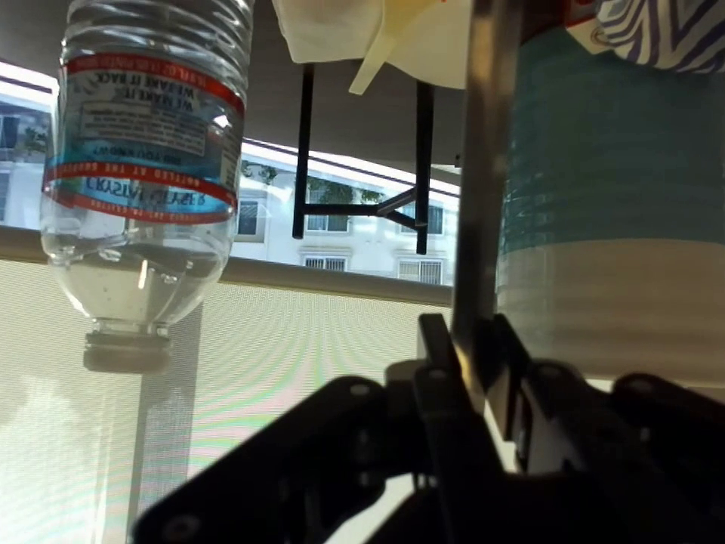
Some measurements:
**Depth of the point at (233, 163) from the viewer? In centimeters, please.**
That's 19.5cm.

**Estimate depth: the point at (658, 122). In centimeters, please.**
About 27.4cm from the camera.

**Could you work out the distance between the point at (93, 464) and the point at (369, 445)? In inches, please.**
I get 26.9in.

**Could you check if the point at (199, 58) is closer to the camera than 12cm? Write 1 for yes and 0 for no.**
0

